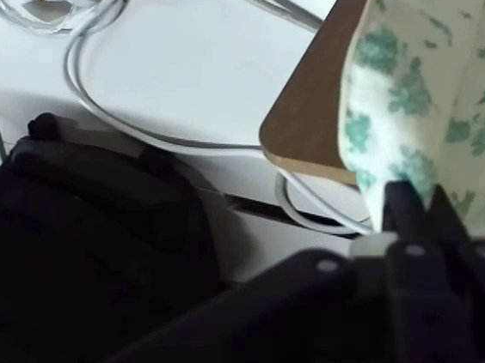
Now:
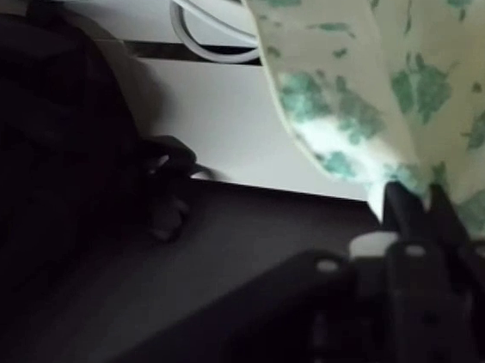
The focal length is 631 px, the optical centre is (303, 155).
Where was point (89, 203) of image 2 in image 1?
hidden
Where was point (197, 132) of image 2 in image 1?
hidden
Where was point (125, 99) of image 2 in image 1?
[214, 244]
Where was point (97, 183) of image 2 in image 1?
hidden
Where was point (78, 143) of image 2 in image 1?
[168, 289]
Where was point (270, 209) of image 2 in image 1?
out of view
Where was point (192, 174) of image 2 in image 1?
hidden
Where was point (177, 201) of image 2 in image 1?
hidden
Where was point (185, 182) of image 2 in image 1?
hidden
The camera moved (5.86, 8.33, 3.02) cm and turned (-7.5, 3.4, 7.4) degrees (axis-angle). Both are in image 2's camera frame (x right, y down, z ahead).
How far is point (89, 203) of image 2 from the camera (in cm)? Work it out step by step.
In image 1: hidden, so can't triangulate
Depth ≈ 60.4 cm
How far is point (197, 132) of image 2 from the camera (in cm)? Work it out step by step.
In image 1: hidden, so can't triangulate
Depth ≈ 68.8 cm
